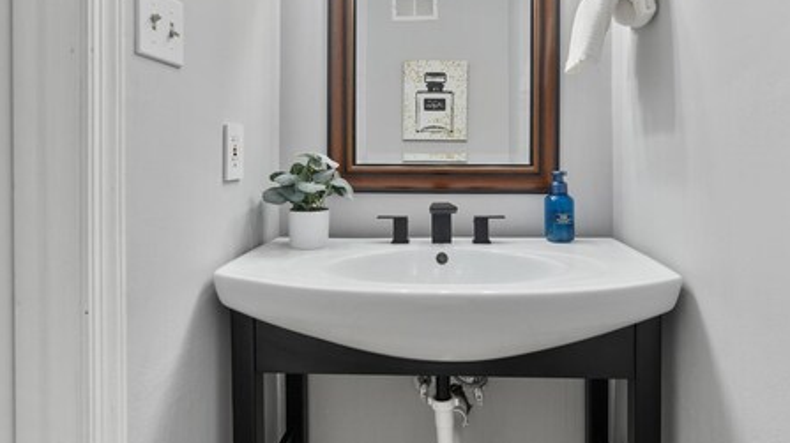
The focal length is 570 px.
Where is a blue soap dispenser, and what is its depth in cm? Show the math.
Location: (559, 210)
Edges: (559, 170), (559, 242)
Size in the image = 242 - 170 = 72 px
True size ≈ 15.6 cm
Distance = focal length * true size / size in the image = 570 * 15.6 / 72 = 123.5 cm
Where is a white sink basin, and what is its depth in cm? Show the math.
Location: (449, 295)
Edges: (216, 292), (676, 295)
Size in the image = sqrt((676 - 216)^2 + (295 - 292)^2) = 460 px
True size ≈ 70.2 cm
Distance = focal length * true size / size in the image = 570 * 70.2 / 460 = 87.0 cm
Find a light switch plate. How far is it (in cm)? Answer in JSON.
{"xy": [159, 25], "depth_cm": 83.3}
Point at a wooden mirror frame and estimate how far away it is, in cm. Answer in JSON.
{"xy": [539, 55], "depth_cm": 130.2}
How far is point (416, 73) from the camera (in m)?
1.318
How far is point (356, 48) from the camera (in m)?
1.322
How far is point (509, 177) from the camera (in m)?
1.304
